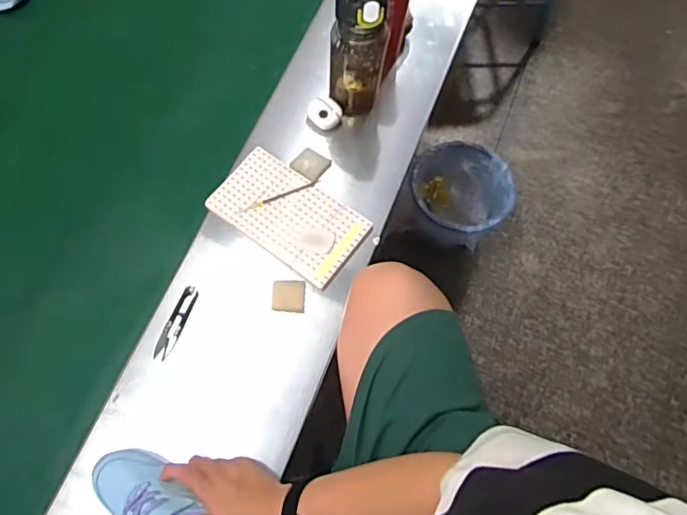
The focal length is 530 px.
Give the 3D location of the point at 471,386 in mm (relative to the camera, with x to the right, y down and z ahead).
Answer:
(144, 146, 617)

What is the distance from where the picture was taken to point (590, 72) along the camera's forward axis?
1.828 m

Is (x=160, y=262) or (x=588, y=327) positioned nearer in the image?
(x=160, y=262)

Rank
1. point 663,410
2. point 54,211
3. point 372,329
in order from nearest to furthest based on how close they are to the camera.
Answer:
1. point 372,329
2. point 54,211
3. point 663,410

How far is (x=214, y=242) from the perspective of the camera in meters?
0.737

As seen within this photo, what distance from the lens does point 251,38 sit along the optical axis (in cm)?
91.9

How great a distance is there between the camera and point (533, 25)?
1.885 metres

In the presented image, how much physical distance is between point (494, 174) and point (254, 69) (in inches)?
29.03

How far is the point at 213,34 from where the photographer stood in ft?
2.997

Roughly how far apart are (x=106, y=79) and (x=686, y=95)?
72.28 inches

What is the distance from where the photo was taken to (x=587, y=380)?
1.473m

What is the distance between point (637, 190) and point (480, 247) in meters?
0.541

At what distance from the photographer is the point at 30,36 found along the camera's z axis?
89.3 centimetres

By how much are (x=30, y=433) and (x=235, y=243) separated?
365 millimetres

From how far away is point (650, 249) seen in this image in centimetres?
164.6

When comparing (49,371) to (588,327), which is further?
(588,327)

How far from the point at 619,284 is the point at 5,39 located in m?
1.603

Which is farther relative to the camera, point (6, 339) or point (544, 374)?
point (544, 374)

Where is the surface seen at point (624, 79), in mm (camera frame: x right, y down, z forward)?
(918, -585, 1829)

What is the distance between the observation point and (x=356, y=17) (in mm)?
675

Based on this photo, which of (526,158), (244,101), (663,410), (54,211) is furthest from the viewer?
(526,158)

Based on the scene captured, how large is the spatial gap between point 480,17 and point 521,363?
4.015ft

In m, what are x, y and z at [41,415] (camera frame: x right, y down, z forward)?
(-0.399, 0.209, 0.673)
